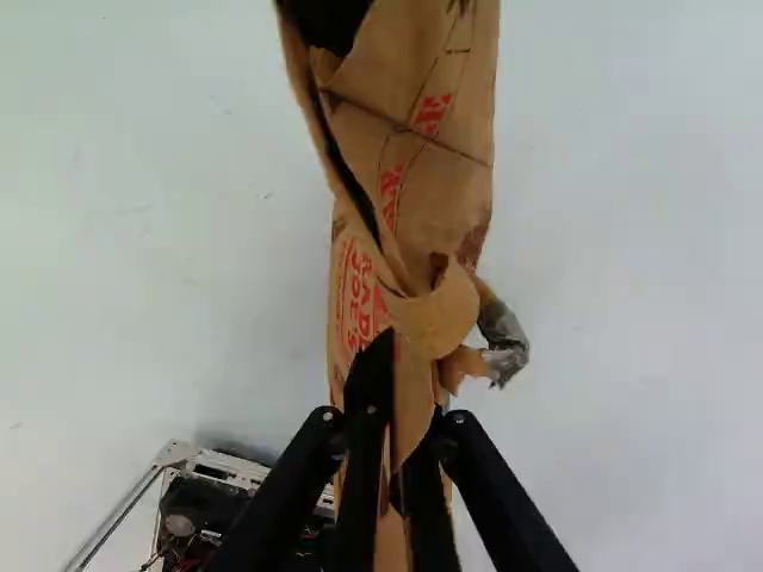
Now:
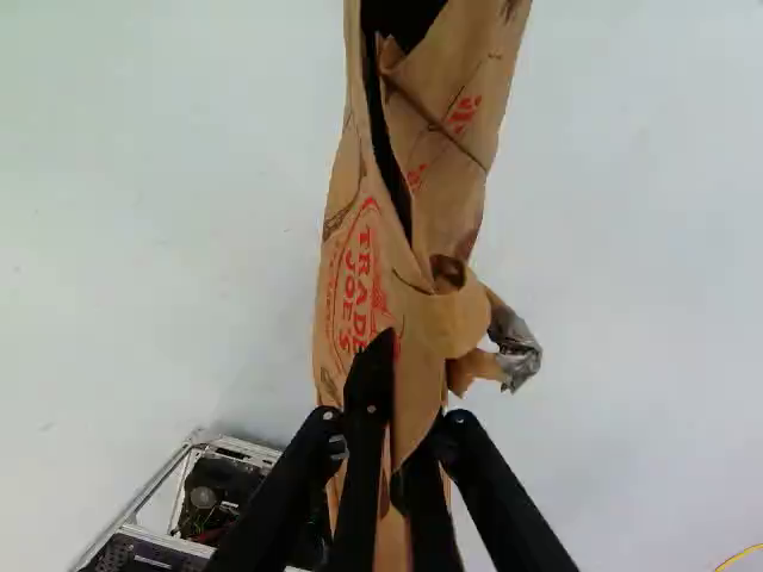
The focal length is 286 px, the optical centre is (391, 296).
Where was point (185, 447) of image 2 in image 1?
[154, 468]
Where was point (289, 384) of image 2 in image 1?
[280, 389]
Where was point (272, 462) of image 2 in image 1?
[261, 480]
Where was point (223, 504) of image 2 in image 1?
[203, 533]
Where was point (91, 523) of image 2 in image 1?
[78, 523]
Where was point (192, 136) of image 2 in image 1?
[133, 62]
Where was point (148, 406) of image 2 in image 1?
[119, 410]
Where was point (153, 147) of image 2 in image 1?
[85, 81]
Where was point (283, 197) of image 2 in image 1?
[260, 148]
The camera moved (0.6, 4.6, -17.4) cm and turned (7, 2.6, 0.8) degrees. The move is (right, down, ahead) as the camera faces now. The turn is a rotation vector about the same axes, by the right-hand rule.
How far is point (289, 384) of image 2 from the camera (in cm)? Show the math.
In image 1: (280, 389)
Lens distortion: small
Corrected for the turn = (280, 389) rotated by (-7, -2.6, -0.8) degrees = (260, 434)
Disparity in y = 434 - 384 = 50 px
Pixels from centre = 434 - 296 = 138 px
Depth = (focal length * move down - pixels from centre * move ahead) / disparity = (286 * 4.6 - 138 * (-17.4)) / 50 = (1315.6 - (-2401.2)) / 50 = 3716.8 / 50 = 74.3 cm
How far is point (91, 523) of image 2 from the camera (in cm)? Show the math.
In image 1: (78, 523)
Lens distortion: too large to triangulate
Depth ~ 75.5 cm
